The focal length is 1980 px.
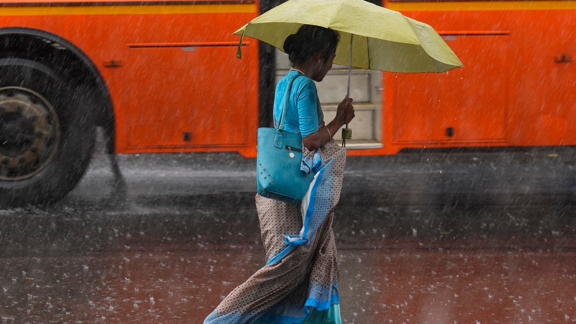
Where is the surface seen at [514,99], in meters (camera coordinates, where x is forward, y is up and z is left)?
(16.84, 0.53, -1.92)

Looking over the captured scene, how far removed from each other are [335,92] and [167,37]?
294 cm

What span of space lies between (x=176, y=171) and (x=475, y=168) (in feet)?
10.6

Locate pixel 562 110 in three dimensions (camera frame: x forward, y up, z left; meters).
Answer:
(16.90, 0.44, -2.34)

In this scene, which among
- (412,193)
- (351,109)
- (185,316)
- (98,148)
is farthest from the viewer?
(98,148)

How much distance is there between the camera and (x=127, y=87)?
16388mm

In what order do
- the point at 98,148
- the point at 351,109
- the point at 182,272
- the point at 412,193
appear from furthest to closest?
the point at 98,148, the point at 412,193, the point at 182,272, the point at 351,109

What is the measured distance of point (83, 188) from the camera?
61.1 ft

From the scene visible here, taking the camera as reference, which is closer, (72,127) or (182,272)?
(182,272)

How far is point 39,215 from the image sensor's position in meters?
16.0

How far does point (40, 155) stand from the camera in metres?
16.6

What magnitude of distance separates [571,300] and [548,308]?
1.17ft

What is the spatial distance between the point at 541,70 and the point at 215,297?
245 inches

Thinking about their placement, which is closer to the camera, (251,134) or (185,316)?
(185,316)

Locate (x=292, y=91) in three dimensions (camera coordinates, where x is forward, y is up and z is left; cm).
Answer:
(842, 30, -2)

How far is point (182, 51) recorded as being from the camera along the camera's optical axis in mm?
16345

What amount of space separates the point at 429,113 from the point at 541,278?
4870mm

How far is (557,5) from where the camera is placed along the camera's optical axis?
16720 mm

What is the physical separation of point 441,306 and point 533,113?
617 centimetres

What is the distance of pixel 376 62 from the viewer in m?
9.62

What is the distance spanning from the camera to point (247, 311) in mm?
8566

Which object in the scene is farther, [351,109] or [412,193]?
[412,193]

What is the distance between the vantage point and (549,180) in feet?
65.9
